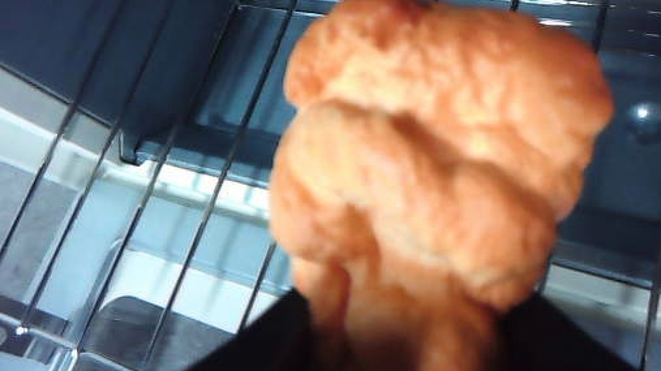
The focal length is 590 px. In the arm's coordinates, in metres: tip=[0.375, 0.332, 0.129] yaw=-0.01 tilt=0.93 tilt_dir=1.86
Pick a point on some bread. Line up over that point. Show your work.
Bread: pixel (436, 150)
Where the gripper would land: (411, 273)
Offset right in the image: about 0.019 m
Offset up in the image: about 0.004 m
Image right, in the arm's axes = (cos(yaw), sin(yaw)) = (cos(-0.01), sin(-0.01)) = (1.000, -0.010)
Image up, in the arm's axes = (-sin(yaw), cos(yaw)) = (0.010, 1.000)
Move = offset right * image right + offset up * image up = 0.019 * (1.000, -0.010) + 0.004 * (0.010, 1.000) = (0.019, 0.004) m
Goal = tip + move = (0.375, 0.332) + (0.019, 0.004) = (0.394, 0.336) m
Distance to move = sqrt(0.019^2 + 0.004^2) = 0.019 m
Lined up before the move (within 0.02 m)? 0.019 < 0.02, so yes
